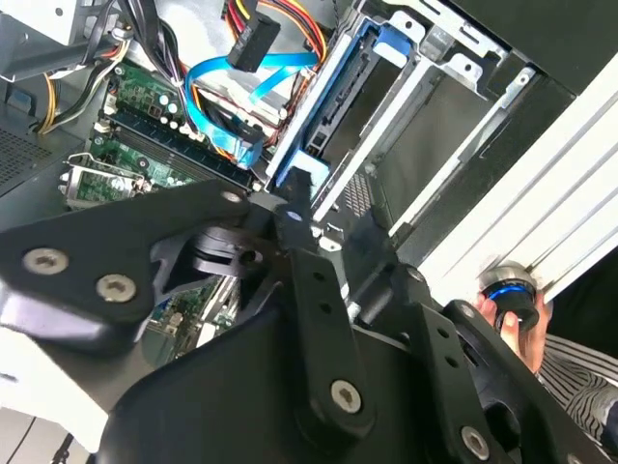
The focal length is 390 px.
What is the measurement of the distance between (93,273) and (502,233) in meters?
0.433

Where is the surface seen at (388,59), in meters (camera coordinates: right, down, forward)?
(0.039, -0.081, 0.180)

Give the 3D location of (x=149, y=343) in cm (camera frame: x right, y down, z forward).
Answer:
(-17.2, 12.3, 41.4)

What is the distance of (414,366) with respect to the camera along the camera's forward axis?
85 mm

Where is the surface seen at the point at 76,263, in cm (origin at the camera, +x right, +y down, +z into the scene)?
(-4.1, 0.6, 6.7)

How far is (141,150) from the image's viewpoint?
35.5 cm

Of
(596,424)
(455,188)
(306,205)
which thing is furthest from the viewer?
(596,424)

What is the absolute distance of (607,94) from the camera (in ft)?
1.109

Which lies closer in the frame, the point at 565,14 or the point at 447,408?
the point at 447,408

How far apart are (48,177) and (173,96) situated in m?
0.129

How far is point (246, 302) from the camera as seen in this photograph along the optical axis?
0.107 m

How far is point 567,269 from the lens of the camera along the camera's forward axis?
1.445 ft

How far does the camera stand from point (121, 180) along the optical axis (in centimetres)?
37.2

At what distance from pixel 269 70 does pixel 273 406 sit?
0.315 meters

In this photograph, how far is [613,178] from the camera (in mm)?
379

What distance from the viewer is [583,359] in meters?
0.694

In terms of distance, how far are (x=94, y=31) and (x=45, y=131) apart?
0.145 m

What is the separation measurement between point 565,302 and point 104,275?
0.867 m

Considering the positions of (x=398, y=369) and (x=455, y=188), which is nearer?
(x=398, y=369)

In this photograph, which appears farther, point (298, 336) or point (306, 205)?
point (306, 205)

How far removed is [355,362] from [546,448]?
1.81 inches

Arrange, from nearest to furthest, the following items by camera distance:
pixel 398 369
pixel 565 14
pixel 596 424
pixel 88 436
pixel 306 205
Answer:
pixel 88 436, pixel 398 369, pixel 306 205, pixel 565 14, pixel 596 424

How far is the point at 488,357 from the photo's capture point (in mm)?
102
